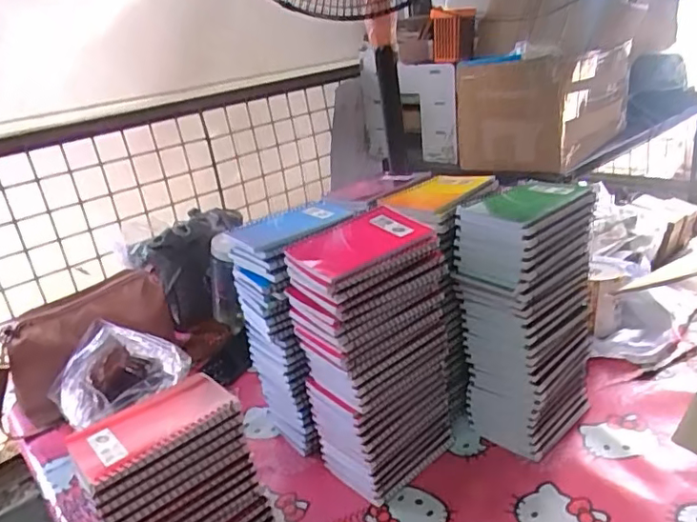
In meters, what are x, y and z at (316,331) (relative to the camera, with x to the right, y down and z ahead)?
(-0.032, 0.070, 0.557)

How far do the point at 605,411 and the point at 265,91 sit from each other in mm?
905

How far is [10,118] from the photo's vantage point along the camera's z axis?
205.3 cm

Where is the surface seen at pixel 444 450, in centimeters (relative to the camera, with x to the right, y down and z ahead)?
(11.6, 22.8, 67.2)

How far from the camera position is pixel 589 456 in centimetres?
62.9

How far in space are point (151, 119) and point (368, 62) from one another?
0.53 metres

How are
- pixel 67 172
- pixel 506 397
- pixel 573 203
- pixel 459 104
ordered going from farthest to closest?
pixel 459 104 > pixel 67 172 > pixel 506 397 > pixel 573 203

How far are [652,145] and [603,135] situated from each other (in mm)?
575

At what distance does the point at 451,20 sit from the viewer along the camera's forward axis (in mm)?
1197

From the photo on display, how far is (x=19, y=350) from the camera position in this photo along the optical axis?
0.77 metres

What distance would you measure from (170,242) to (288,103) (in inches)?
17.48

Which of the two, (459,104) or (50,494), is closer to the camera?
(50,494)

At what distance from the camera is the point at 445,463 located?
648 mm

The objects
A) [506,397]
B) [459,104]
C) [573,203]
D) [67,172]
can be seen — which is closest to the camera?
[573,203]

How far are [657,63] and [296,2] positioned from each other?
1008 mm

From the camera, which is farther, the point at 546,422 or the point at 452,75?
the point at 452,75

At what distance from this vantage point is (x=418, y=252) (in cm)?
54.2

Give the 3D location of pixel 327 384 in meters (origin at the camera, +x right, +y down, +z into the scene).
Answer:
(-0.022, 0.130, 0.589)

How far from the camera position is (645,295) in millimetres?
821

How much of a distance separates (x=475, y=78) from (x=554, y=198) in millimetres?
549

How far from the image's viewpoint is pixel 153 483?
0.46 meters

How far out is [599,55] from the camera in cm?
109.1

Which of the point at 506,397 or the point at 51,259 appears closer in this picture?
the point at 506,397
